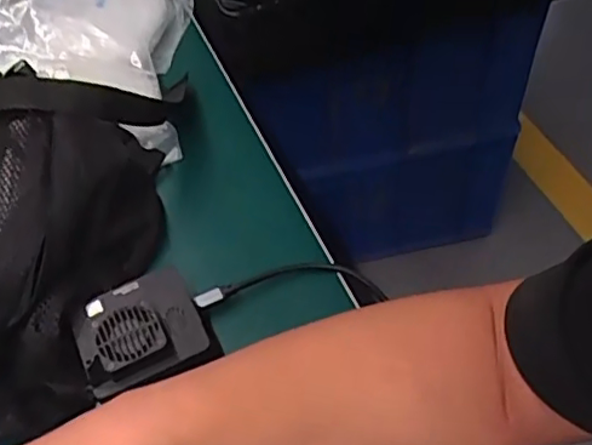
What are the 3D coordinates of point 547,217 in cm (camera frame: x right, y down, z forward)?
(48.7, -0.9, 134.4)

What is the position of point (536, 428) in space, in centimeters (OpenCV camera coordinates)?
(12.5, 10.7, 35.7)

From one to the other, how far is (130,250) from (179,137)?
11.2 cm

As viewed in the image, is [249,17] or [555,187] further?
[555,187]

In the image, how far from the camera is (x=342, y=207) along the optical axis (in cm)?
115.5

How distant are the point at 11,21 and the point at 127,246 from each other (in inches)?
10.83

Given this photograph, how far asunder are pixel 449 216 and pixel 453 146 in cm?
19.8

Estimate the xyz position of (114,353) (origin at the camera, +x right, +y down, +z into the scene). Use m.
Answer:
(-0.108, 0.078, 0.401)

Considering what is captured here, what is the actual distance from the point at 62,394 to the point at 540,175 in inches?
41.66

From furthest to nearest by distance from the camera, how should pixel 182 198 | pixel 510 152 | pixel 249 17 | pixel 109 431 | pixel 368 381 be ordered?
pixel 510 152
pixel 249 17
pixel 182 198
pixel 368 381
pixel 109 431

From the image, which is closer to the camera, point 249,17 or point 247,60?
point 249,17

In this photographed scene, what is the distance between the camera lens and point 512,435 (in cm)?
35.8

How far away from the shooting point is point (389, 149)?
3.505 ft

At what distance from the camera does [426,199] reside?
3.892ft

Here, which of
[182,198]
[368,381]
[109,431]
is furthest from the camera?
[182,198]

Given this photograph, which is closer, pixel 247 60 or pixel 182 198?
pixel 182 198

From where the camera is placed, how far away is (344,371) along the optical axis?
340 millimetres

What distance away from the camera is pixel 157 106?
51.0 centimetres

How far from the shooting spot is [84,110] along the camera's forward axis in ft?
1.564

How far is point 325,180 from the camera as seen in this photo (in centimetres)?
108.6

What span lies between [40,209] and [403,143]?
0.736 meters

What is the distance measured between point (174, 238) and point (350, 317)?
190 millimetres

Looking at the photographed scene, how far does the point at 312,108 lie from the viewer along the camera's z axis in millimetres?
915
